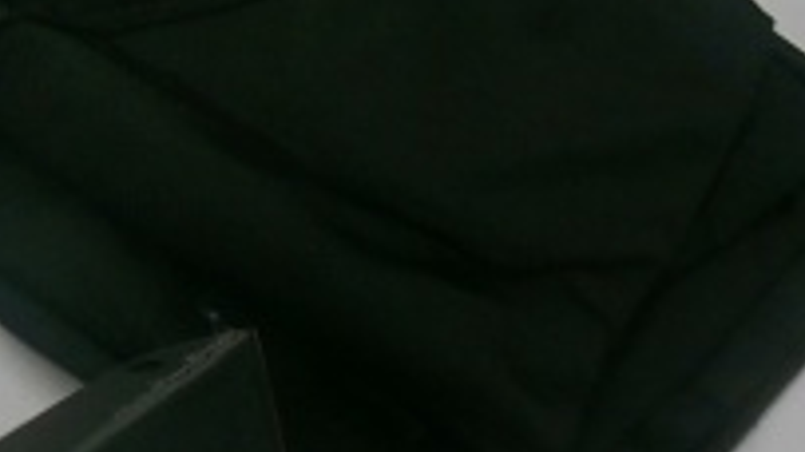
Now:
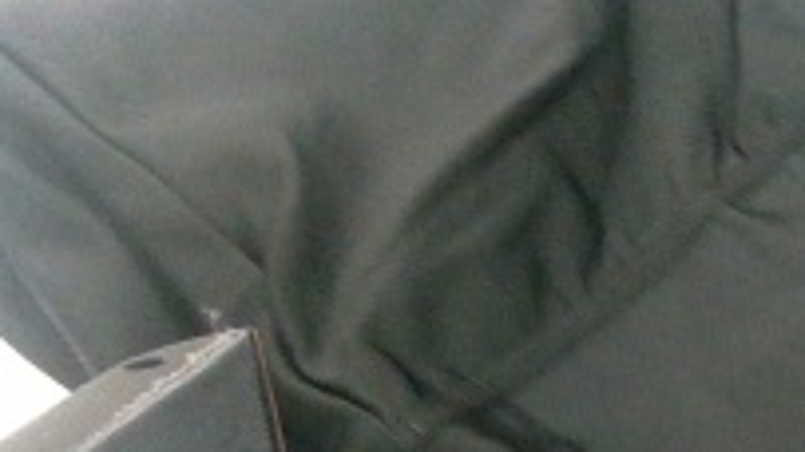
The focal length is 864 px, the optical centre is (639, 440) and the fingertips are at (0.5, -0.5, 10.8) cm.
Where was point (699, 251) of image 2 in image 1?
out of view
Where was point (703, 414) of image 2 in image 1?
[313, 82]
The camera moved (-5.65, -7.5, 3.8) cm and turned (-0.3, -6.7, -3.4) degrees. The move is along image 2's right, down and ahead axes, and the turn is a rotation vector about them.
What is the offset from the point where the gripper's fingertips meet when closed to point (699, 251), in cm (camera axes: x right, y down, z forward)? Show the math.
Match in image 1: out of view, so can't triangulate
Depth by eye ≈ 16.3 cm
Right of the camera = (x − centre x) × depth / focal length = (699 − 639) × 16.3 / 864 = 1.1 cm
Down from the camera = (y − centre y) × depth / focal length = (251 − 440) × 16.3 / 864 = -3.6 cm
Offset = (right, down, depth) − fingertips = (1.1, -3.6, 16.3) − (0.5, -0.5, 10.8) = (0.6, -3.1, 5.5) cm
Is that point where the fingertips would close? no
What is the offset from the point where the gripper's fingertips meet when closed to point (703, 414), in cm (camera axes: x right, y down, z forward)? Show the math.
Match in image 1: (313, 82)
Lens distortion: small
Without the rotation = (313, 82) rotated by (0.3, 6.7, 3.4) degrees = (444, 74)
Parallax in y = 74 − 414 = -340 px
Pixels from centre = 74 − 440 = -366 px
Depth = (focal length × move down − pixels from centre × move ahead) / parallax = (864 × (-7.5) − (-366) × 3.8) / (-340) = (-6480 − (-1390.8)) / (-340) = -5089.2 / (-340) = 15.0 cm
Right of the camera = (x − centre x) × depth / focal length = (703 − 639) × 15.0 / 864 = 1.1 cm
Down from the camera = (y − centre y) × depth / focal length = (414 − 440) × 15.0 / 864 = -0.5 cm
Offset = (right, down, depth) − fingertips = (1.1, -0.5, 15.0) − (0.5, -0.5, 10.8) = (0.6, 0.0, 4.2) cm
Is that point where the fingertips would close? no
